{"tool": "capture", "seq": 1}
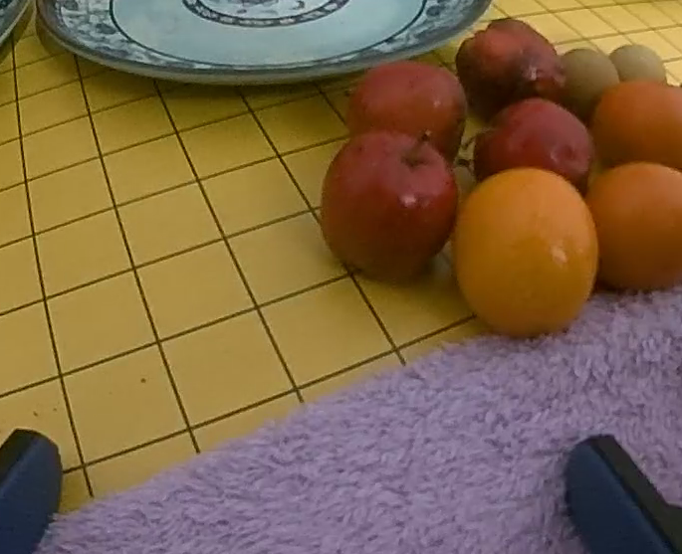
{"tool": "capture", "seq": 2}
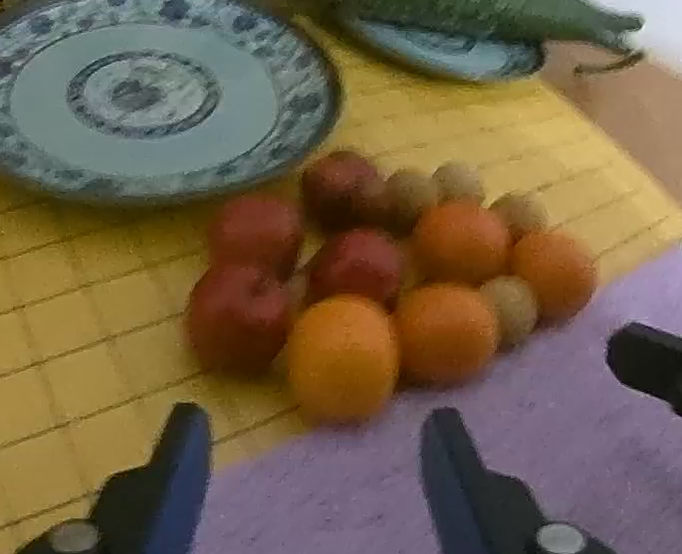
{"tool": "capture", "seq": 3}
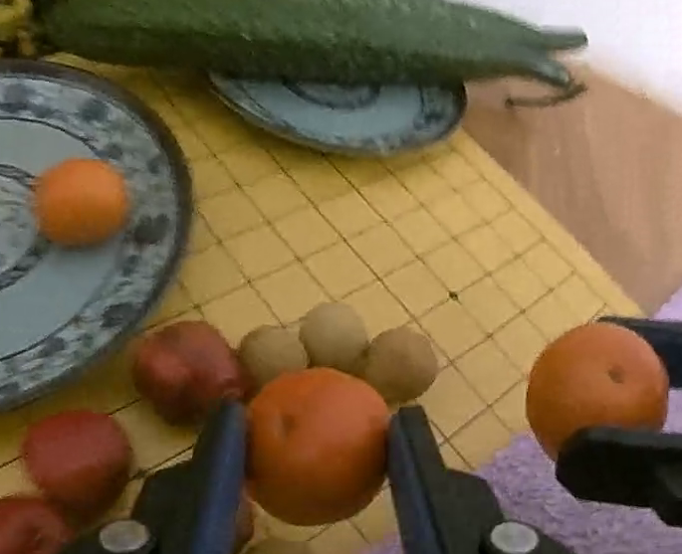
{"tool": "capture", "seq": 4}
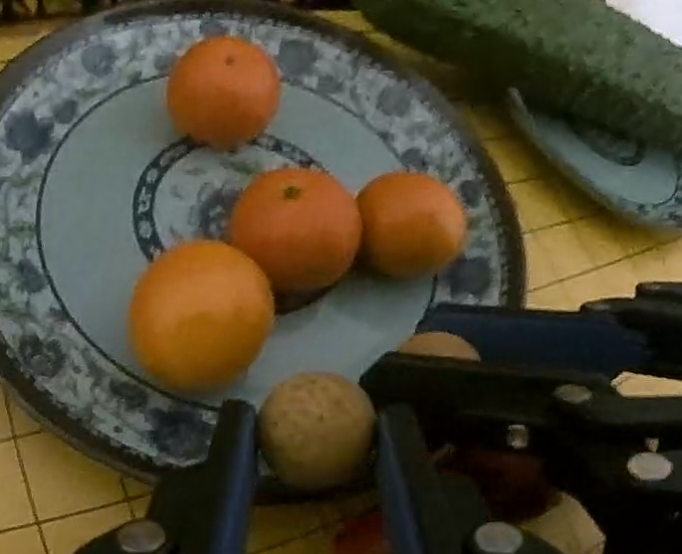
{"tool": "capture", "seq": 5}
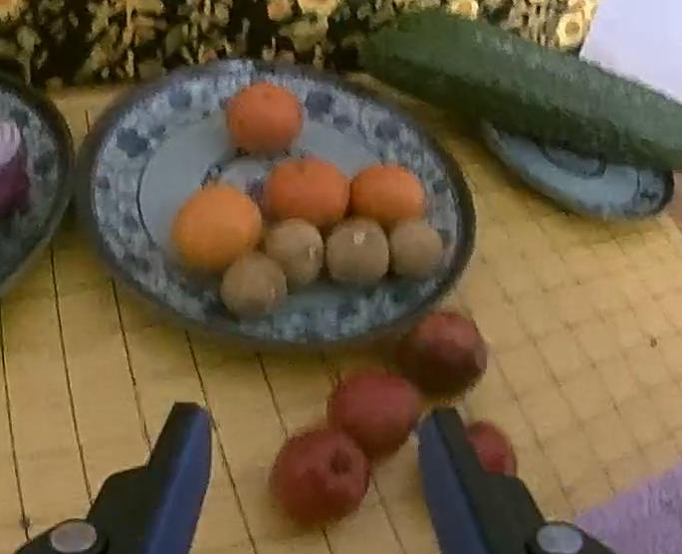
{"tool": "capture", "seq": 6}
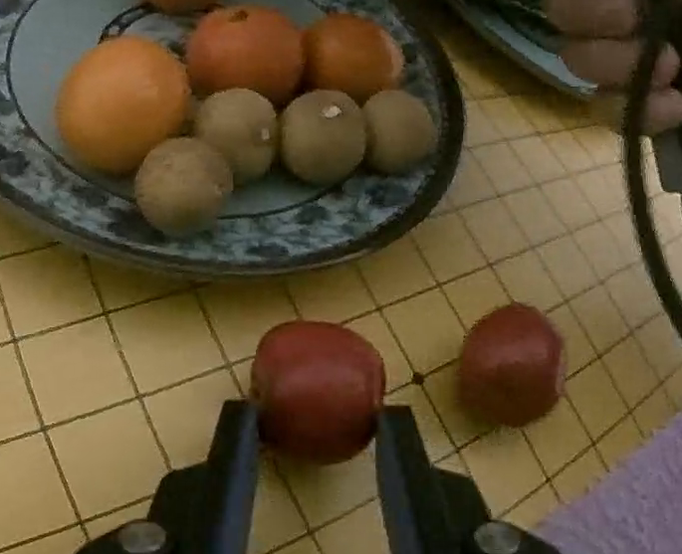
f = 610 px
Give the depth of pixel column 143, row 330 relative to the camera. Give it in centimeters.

14.2 centimeters

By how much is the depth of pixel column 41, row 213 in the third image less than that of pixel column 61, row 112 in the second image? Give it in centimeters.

4.1 centimeters

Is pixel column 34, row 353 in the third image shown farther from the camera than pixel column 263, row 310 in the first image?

Yes

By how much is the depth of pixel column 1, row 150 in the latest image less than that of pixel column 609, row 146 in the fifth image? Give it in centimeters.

19.1 centimeters

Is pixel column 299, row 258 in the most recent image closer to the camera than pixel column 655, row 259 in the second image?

Yes

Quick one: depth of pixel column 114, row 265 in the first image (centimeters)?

14.2 centimeters

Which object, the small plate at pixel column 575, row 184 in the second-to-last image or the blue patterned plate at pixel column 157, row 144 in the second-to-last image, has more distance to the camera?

The small plate

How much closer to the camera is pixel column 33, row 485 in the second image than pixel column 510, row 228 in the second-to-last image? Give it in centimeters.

16.0 centimeters

